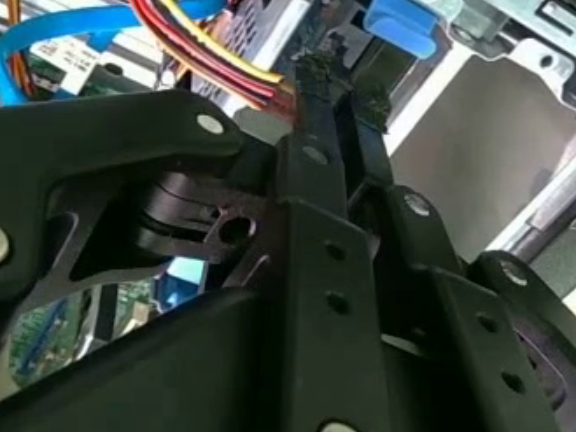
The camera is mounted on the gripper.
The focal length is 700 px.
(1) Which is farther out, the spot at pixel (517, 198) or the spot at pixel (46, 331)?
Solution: the spot at pixel (46, 331)
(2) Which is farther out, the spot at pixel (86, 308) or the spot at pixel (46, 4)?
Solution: the spot at pixel (86, 308)
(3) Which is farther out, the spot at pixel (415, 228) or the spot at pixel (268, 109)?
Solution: the spot at pixel (268, 109)
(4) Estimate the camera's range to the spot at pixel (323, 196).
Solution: roughly 0.109 m
